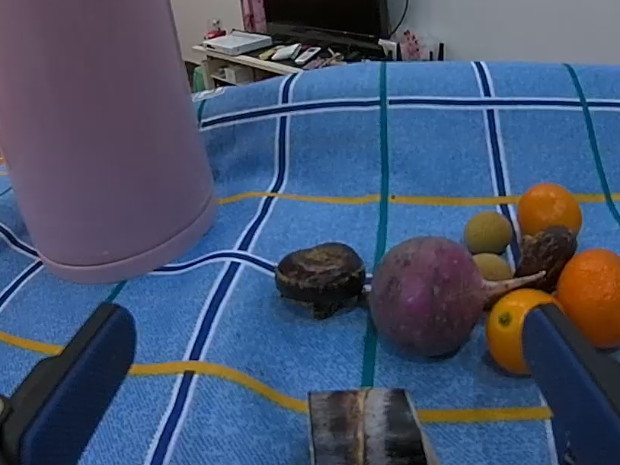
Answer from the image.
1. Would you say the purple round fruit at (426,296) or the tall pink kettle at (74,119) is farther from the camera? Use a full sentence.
Of the pair the purple round fruit at (426,296) and the tall pink kettle at (74,119), the one farther out is the tall pink kettle.
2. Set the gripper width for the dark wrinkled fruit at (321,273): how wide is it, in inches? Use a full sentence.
The real width of the dark wrinkled fruit at (321,273) is roughly 1.6 in.
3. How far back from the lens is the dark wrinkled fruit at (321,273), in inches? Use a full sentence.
The camera sees the dark wrinkled fruit at (321,273) at a depth of 8.3 in.
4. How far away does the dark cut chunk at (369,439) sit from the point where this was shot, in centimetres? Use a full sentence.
The dark cut chunk at (369,439) lies at roughly 12.7 cm from the camera.
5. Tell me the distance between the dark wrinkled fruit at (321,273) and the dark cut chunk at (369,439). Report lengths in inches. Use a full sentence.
The real-world distance between the dark wrinkled fruit at (321,273) and the dark cut chunk at (369,439) is approximately 3.6 in.
